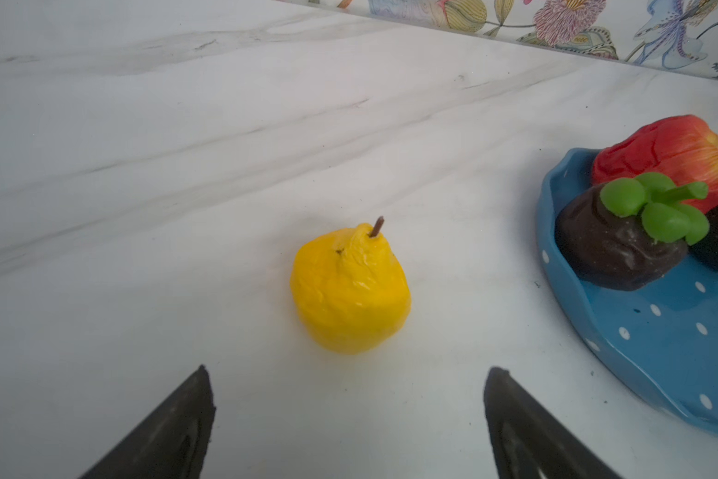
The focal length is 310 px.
Question: is the yellow toy lemon left or right of the shallow blue polka-dot fruit bowl at <697, 336> in this picture?
Answer: left

Question: Moving forward 7.1 centimeters, would the gripper's fingertips stop short of the yellow toy lemon?
Answer: no

Question: Imagine the robot picked up the shallow blue polka-dot fruit bowl at <697, 336> and placed it at the yellow toy lemon. Would it have moved the object closer to the camera or farther from the camera?
Answer: closer

